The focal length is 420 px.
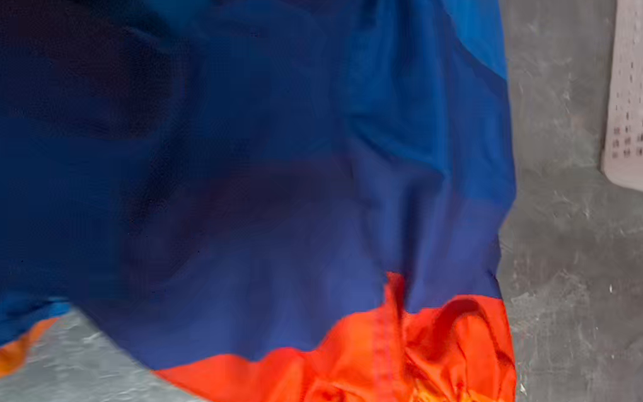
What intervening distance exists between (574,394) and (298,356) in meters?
0.316

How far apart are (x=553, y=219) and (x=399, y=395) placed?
0.222 m

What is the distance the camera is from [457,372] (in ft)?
0.832

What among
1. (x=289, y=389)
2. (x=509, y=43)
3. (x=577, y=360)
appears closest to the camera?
(x=289, y=389)

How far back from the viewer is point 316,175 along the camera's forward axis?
166 mm

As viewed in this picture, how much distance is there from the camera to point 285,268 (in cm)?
16.0

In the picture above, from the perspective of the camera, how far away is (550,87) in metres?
0.333

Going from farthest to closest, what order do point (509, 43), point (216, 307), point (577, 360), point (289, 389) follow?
point (577, 360)
point (509, 43)
point (289, 389)
point (216, 307)

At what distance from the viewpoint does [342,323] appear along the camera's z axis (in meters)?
0.177

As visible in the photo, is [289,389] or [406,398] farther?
[406,398]

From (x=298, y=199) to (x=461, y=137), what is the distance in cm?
9.5

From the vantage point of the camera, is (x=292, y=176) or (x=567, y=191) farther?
(x=567, y=191)

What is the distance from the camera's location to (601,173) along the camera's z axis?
14.01 inches

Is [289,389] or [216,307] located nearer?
[216,307]

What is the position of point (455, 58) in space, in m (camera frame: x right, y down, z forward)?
(0.066, -0.065, 0.202)

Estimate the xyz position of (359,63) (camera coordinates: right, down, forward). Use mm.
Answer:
(17, -53, 182)

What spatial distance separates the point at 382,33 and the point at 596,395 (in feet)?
1.239

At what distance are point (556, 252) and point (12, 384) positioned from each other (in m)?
0.355

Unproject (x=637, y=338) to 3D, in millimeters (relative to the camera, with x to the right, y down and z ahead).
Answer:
(329, 135, 375)

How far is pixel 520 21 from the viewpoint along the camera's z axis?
32.2 cm

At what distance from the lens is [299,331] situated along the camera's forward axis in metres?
0.165

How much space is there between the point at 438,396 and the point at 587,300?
8.04 inches

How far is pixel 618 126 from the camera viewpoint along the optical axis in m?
0.332
